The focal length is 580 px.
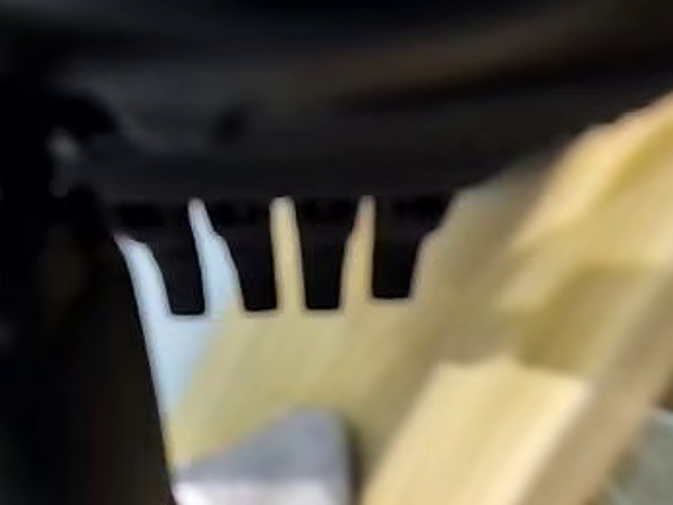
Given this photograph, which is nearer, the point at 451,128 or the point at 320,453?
the point at 451,128

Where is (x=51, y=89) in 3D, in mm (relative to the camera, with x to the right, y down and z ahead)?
(-26, -15, 54)

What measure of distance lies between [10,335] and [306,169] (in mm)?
36

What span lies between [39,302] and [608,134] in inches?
6.19

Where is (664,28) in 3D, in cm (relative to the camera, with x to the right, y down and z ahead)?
(2.7, -1.9, 5.2)

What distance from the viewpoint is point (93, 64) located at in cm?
5.1

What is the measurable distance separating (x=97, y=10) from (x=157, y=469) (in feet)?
0.202

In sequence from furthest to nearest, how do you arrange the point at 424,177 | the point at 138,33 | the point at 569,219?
the point at 569,219 > the point at 424,177 > the point at 138,33

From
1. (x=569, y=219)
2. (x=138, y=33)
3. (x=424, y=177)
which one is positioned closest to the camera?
(x=138, y=33)

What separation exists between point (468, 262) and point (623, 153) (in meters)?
0.079

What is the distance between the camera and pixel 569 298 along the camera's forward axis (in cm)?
13.9

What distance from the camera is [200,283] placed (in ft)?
0.398

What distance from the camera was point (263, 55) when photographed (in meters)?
0.050

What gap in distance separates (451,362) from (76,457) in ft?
0.461

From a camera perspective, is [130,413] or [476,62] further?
[130,413]

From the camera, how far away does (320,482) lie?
187mm

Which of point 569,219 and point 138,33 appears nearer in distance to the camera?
point 138,33

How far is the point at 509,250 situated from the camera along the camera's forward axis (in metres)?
0.194

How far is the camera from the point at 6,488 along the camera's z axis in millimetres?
58

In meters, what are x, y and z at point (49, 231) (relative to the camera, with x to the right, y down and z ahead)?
(-0.031, -0.002, 0.062)

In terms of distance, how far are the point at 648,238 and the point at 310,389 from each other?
21.3cm

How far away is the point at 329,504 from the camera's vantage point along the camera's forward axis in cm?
17.9

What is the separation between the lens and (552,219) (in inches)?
6.93
